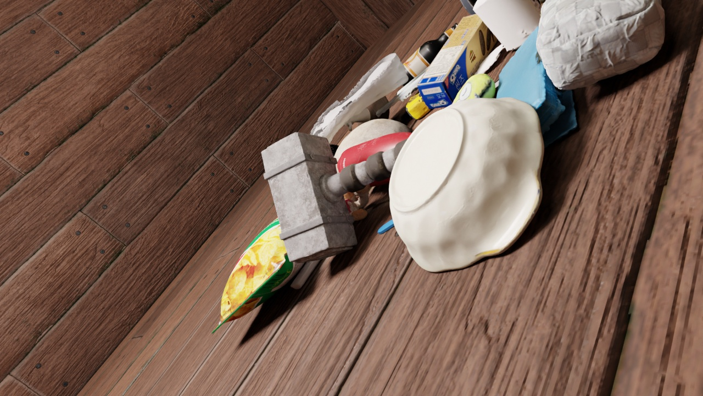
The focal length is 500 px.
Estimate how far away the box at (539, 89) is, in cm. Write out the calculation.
Opposite edges: (516, 49), (563, 136)
Physical size ≈ 11.2 cm
Size in pixels = √((563 − 516)² + (136 − 49)²) = 99 px
Depth = focal length × physical size / size in pixels = 500 × 11.2 / 99 = 56.6 cm
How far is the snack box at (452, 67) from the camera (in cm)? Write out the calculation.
Opposite edges: (485, 24), (424, 102)
Physical size ≈ 17.2 cm
Size in pixels = √((485 − 424)² + (102 − 24)²) = 99 px
Depth = focal length × physical size / size in pixels = 500 × 17.2 / 99 = 86.9 cm
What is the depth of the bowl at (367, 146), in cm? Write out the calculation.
Opposite edges: (334, 157), (404, 124)
Physical size ≈ 14.6 cm
Size in pixels = √((404 − 334)² + (157 − 124)²) = 77 px
Depth = focal length × physical size / size in pixels = 500 × 14.6 / 77 = 94.8 cm
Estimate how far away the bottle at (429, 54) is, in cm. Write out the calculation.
Opposite edges: (407, 72), (457, 24)
Physical size ≈ 16.3 cm
Size in pixels = √((457 − 407)² + (72 − 24)²) = 69 px
Depth = focal length × physical size / size in pixels = 500 × 16.3 / 69 = 118.1 cm
